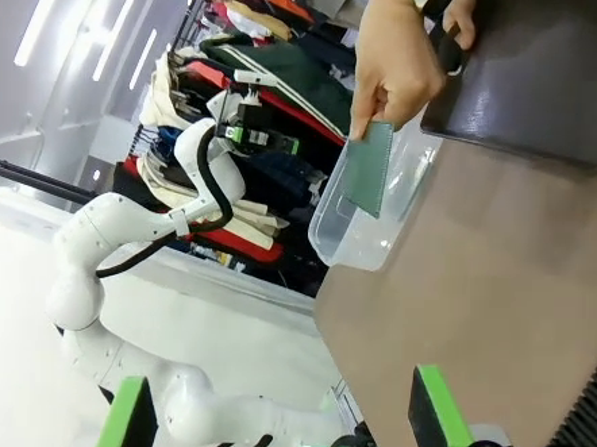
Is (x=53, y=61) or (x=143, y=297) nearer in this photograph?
(x=143, y=297)

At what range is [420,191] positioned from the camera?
84.5 cm

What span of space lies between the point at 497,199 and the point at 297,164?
4.645 feet

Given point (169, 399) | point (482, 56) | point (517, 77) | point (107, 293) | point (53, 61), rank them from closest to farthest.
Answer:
point (517, 77) → point (482, 56) → point (169, 399) → point (107, 293) → point (53, 61)

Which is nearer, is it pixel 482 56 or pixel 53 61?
pixel 482 56

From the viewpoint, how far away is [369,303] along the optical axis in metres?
0.88

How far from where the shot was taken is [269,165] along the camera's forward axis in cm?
199.7

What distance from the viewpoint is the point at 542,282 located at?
19.55 inches

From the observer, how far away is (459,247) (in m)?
0.68

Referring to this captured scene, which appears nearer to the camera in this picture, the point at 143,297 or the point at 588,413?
the point at 588,413

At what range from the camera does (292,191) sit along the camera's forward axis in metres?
2.06

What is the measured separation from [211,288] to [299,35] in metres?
2.21

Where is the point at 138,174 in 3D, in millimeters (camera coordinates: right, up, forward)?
(-695, 216, 2037)

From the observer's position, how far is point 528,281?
20.33 inches

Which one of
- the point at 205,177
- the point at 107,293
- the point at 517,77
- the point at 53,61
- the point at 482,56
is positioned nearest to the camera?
the point at 517,77

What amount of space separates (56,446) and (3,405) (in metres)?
0.33

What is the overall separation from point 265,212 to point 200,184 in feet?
4.04

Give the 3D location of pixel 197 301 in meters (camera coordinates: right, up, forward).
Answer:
(-0.420, -0.327, 1.988)

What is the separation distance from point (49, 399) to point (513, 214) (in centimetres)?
215.3

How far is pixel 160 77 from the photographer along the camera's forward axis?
1961 mm

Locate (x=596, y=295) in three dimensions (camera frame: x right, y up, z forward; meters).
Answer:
(0.295, -0.067, 0.415)

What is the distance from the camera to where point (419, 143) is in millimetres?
806

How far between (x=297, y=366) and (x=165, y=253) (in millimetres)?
809
